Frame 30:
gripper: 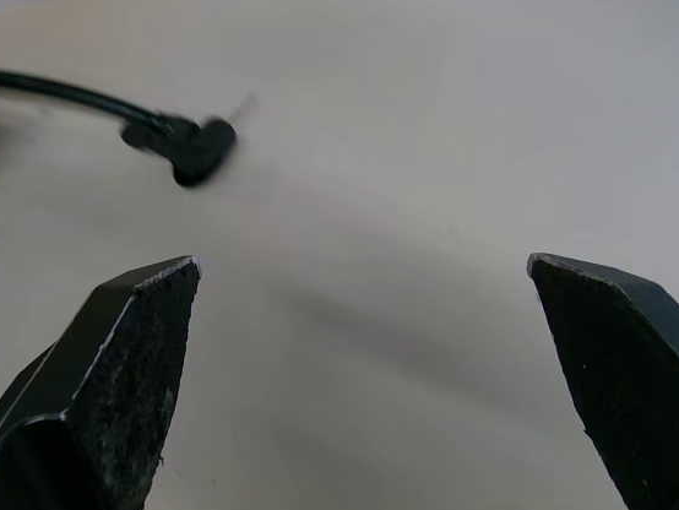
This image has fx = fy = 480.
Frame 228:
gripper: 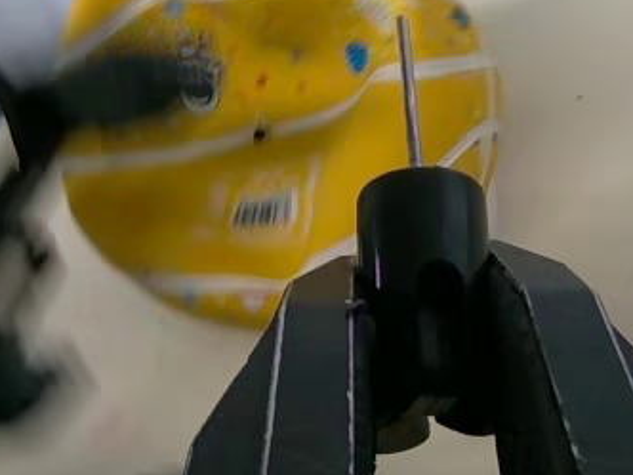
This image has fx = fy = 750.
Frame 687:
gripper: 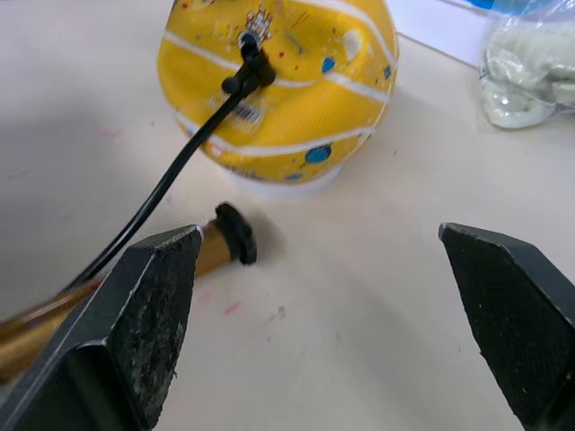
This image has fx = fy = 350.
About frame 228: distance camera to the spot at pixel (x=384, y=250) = 92 mm
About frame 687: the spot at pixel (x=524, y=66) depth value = 331 mm
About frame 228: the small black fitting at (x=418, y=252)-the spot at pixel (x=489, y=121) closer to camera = the small black fitting at (x=418, y=252)
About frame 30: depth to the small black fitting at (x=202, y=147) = 192 mm
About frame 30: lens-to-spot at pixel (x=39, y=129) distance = 195 mm
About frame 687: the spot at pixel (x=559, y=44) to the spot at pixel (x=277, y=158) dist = 284 mm
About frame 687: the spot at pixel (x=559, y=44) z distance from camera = 310 mm
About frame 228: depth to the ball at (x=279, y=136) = 283 mm
